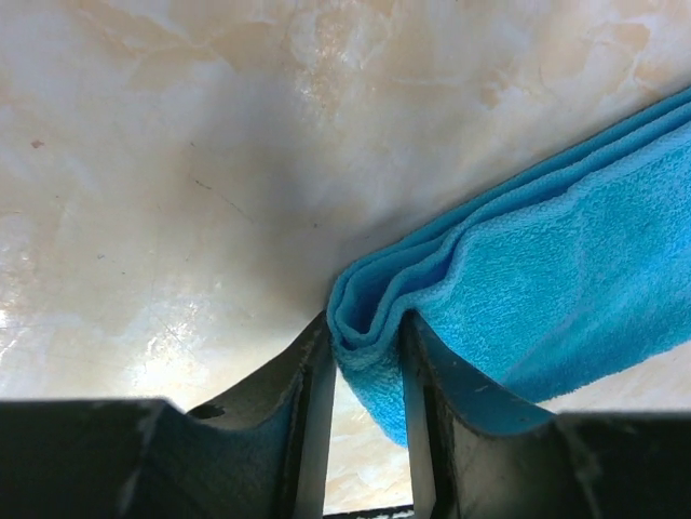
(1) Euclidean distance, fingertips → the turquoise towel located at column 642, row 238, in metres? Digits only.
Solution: 0.106
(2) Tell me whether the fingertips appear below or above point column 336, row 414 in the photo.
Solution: above
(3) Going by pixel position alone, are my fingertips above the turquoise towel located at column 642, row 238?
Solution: no
